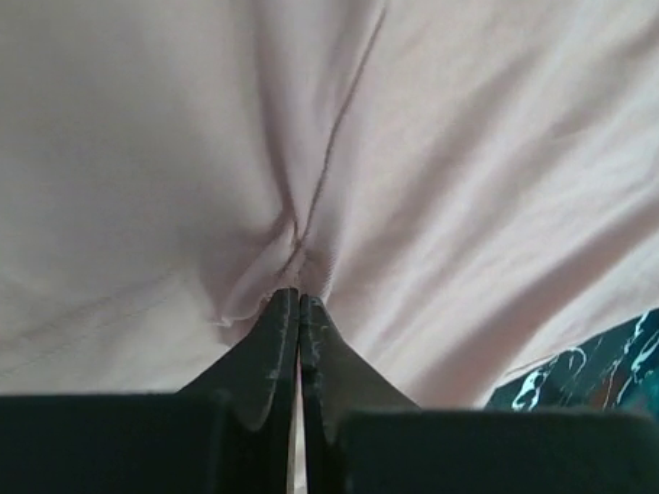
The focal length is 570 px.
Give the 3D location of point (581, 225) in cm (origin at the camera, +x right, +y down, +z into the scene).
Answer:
(11.3, -1.0, 25.7)

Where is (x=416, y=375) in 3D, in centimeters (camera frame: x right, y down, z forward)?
(3.7, 5.6, 24.8)

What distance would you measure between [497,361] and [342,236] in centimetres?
13.1

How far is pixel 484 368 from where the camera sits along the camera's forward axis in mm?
263

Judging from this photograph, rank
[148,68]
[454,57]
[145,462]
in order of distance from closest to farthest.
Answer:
[145,462]
[148,68]
[454,57]

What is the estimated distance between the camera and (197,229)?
146 mm

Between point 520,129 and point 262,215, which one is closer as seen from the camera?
point 262,215

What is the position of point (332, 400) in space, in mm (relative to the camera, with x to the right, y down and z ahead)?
(0, 21, 80)

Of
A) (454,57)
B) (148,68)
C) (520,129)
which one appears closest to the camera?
(148,68)

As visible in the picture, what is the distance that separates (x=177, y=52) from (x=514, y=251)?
0.166 meters

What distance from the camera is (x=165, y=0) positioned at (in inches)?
4.60

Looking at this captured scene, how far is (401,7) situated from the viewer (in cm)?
14.8

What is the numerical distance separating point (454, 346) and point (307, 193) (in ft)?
0.421

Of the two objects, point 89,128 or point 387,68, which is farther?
point 387,68

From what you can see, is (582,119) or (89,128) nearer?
(89,128)

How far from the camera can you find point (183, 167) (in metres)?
0.136

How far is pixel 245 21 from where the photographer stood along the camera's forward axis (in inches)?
4.98

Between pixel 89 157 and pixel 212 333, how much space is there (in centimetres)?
6.1

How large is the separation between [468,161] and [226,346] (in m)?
0.099

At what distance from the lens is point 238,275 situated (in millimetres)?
157

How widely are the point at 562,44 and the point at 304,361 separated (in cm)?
14.7

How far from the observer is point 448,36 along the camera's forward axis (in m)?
0.165

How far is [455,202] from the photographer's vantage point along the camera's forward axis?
0.641 feet
